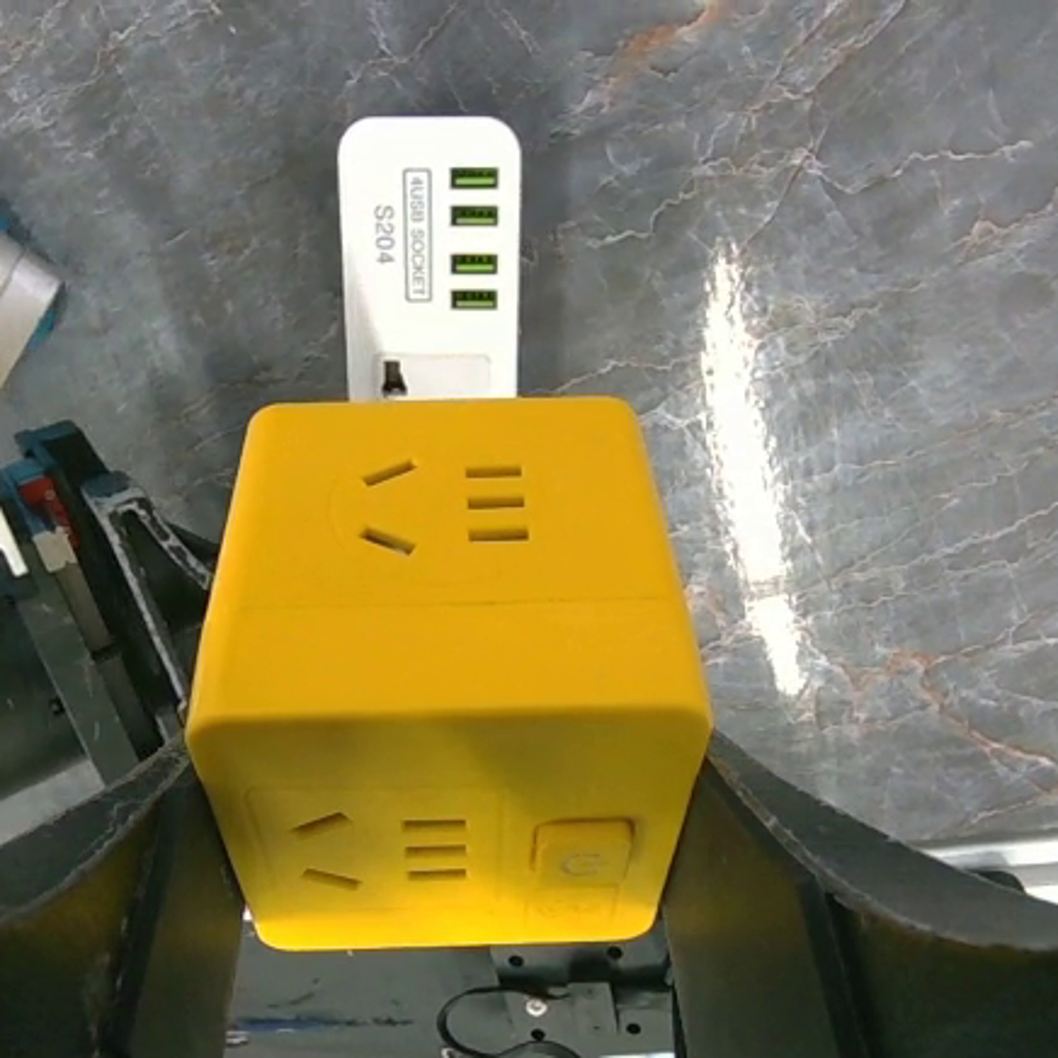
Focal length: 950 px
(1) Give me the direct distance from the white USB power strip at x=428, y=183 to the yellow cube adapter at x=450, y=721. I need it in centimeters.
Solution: Approx. 18.9 cm
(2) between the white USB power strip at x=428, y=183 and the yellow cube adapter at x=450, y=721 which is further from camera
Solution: The white USB power strip
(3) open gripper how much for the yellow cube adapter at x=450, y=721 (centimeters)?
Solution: Approx. 5.9 cm
